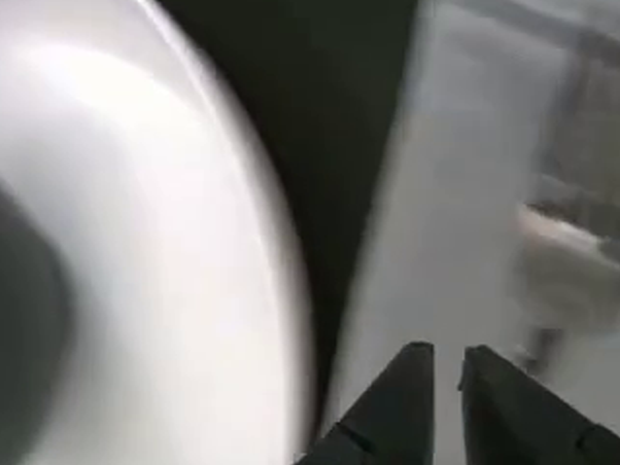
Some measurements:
The surface at (216, 63) sits nineteen centimetres from the camera.
Along the camera's viewing axis, the surface at (34, 61) is twenty-three centimetres out.
The distance from the camera to the surface at (504, 53) is thirteen centimetres.
The actual distance between the surface at (504, 53) and the surface at (34, 61) is close to sixteen centimetres.
Straight-line distance, the surface at (343, 321) to the surface at (240, 131): six centimetres.
